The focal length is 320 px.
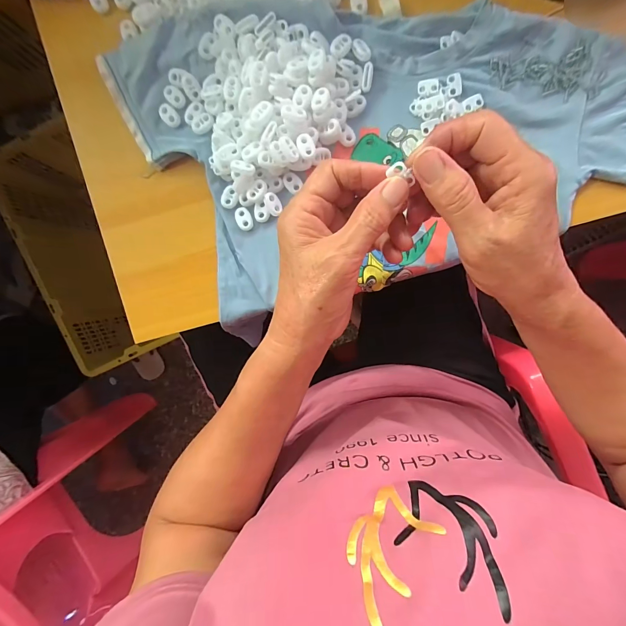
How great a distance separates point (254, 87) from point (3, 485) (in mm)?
705

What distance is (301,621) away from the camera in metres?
0.147

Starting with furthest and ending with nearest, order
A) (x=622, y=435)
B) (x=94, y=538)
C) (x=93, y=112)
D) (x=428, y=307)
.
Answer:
(x=94, y=538)
(x=428, y=307)
(x=93, y=112)
(x=622, y=435)

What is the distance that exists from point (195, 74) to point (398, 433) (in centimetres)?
37.0

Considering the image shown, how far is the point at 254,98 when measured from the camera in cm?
27.4

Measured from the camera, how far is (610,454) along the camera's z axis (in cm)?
28.0

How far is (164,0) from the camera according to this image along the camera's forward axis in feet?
0.962

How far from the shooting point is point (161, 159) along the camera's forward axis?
0.307 metres

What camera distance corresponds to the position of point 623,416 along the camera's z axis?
255 mm

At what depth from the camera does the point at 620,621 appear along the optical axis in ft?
0.425

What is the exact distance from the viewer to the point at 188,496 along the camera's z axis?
262 millimetres

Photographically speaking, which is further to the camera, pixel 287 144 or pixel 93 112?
pixel 93 112

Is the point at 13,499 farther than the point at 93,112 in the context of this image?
Yes

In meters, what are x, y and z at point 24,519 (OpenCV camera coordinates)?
(-0.454, 0.325, 0.500)

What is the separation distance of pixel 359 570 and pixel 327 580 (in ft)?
0.058

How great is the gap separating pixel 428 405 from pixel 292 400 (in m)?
0.148

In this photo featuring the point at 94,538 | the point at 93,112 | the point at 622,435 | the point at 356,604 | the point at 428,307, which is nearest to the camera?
the point at 356,604

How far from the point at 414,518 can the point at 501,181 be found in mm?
202

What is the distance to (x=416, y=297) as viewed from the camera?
0.510 metres

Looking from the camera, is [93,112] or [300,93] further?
[93,112]

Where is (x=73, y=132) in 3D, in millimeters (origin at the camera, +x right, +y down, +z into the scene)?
(-237, -179, 315)

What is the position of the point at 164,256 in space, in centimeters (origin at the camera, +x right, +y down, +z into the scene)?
(-14.9, -5.7, 32.0)

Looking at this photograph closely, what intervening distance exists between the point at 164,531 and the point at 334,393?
0.207 metres
